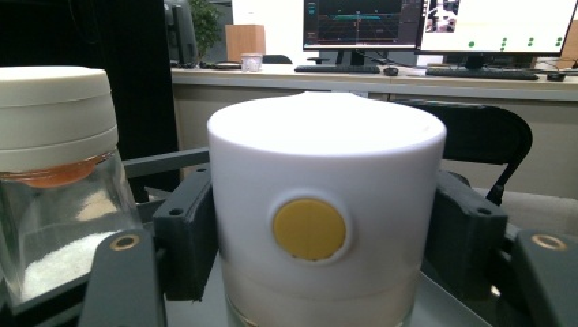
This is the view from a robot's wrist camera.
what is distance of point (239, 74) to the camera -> 155.5 cm
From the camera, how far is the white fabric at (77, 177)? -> not in frame
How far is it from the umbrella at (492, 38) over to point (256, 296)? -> not in this picture
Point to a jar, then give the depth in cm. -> (59, 169), 13.5 cm
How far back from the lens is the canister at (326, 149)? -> 6.0 cm
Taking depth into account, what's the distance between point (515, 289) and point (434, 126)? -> 4.1 cm
